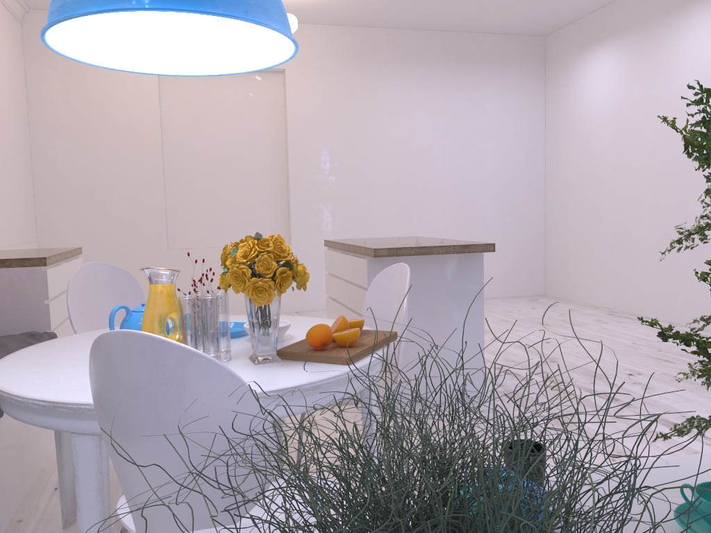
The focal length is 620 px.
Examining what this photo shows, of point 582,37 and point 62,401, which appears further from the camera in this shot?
point 582,37

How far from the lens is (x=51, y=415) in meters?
1.38

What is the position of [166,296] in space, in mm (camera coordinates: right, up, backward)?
(-494, -79, -1613)

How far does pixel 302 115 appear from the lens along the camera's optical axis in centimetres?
628

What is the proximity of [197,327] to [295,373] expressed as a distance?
1.00 feet

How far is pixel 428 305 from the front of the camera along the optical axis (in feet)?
10.7

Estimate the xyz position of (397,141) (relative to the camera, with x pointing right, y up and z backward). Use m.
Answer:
(0.45, 1.34, -6.57)

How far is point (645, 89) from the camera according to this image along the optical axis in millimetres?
5458

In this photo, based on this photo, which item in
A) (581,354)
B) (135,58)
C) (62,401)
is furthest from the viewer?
(581,354)

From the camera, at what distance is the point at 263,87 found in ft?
20.7

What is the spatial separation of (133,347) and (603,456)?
2150mm

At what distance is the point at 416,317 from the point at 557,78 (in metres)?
4.60

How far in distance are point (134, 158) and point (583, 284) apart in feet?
15.5

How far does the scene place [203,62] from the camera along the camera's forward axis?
1.69 meters

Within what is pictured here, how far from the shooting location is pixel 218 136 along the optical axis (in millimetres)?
6221

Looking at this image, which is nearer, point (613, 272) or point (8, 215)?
point (8, 215)

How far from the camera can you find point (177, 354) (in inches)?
37.9

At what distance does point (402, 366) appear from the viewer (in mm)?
3238

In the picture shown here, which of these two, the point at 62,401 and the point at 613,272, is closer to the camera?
the point at 62,401

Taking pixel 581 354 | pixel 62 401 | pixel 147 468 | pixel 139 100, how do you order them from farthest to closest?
pixel 139 100, pixel 581 354, pixel 62 401, pixel 147 468

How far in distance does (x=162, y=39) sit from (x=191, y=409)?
3.64ft

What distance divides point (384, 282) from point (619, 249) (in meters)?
4.39

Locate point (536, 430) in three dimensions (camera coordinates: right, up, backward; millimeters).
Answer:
(831, -754, -2829)
